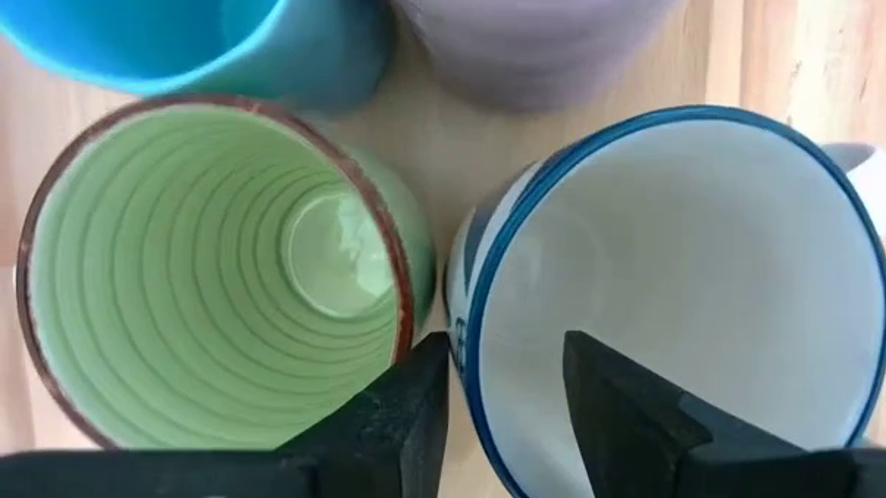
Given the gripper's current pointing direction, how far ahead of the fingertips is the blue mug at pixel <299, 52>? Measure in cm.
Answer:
3.9
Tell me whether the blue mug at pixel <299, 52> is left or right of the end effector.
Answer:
left
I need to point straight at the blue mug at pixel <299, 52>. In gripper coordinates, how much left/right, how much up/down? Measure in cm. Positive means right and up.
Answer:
-5.4, 6.5
